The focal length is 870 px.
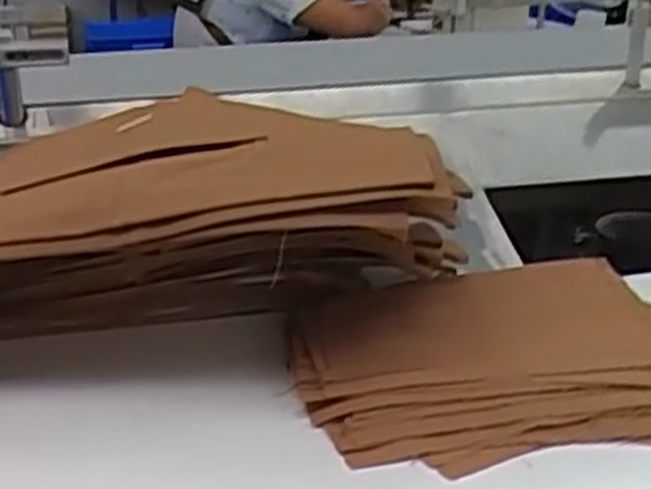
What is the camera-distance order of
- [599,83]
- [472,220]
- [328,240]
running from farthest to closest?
[599,83]
[472,220]
[328,240]

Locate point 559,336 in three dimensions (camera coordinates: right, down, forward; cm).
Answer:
(13.5, 5.4, 52.1)

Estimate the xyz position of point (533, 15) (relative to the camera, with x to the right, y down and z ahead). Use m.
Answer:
(0.444, -0.493, 1.958)

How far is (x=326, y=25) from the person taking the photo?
6.876 feet

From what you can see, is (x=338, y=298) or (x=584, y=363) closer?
(x=584, y=363)

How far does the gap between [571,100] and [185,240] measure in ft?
2.239

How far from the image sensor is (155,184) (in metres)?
0.491

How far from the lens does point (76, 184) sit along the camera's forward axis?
0.524 meters

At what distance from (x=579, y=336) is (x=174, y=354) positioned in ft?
0.856

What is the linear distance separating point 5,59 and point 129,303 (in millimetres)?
413

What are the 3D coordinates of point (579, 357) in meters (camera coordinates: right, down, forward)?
(0.142, 0.064, 0.505)

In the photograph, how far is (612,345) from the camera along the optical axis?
0.517m

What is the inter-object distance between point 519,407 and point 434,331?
7.6cm

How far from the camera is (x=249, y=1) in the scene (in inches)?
75.93

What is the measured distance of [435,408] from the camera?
1.549ft

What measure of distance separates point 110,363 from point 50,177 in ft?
0.448

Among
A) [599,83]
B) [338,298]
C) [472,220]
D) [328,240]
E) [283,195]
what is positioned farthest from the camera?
[599,83]

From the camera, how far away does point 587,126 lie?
1072mm

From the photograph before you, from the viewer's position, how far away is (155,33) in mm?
2478

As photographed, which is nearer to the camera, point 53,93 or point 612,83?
point 53,93

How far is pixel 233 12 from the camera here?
6.398 ft

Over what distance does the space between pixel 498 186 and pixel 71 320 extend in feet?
1.689
